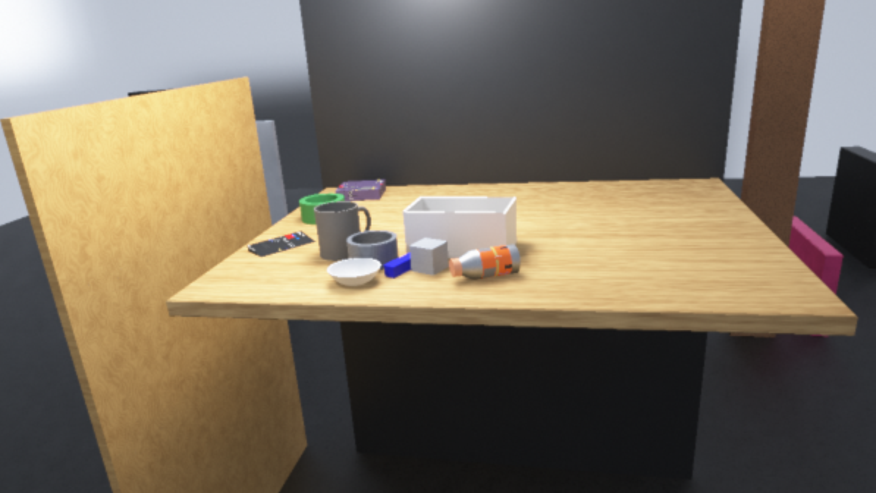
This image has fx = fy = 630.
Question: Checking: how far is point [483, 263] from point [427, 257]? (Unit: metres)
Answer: about 0.104 metres

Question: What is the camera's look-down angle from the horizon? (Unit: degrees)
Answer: about 18 deg

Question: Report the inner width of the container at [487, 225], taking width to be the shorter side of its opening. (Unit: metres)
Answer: about 0.102 metres

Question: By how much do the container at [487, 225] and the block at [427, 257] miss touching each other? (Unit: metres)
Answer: about 0.029 metres

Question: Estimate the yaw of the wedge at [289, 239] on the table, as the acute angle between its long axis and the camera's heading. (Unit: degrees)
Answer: about 50 deg

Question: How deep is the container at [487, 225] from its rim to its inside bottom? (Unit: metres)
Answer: about 0.083 metres

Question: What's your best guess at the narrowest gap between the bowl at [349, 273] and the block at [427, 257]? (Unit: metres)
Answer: about 0.056 metres

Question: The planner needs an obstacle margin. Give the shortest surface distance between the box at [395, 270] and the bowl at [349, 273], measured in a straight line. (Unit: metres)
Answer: about 0.008 metres

